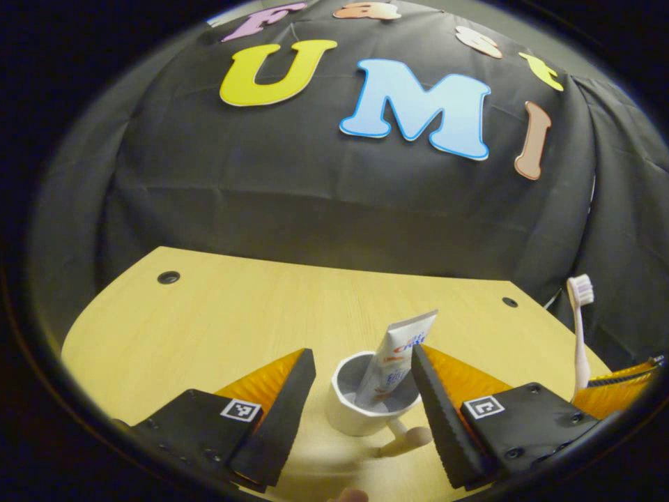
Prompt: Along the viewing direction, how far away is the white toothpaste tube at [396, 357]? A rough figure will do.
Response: Approximately 0.14 m

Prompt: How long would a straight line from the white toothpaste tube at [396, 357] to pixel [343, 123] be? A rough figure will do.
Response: Approximately 0.51 m

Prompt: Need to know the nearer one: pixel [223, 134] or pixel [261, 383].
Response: Pixel [261, 383]

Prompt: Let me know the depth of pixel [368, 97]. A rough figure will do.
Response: Approximately 0.40 m

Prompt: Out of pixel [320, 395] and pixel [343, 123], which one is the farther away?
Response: Pixel [343, 123]

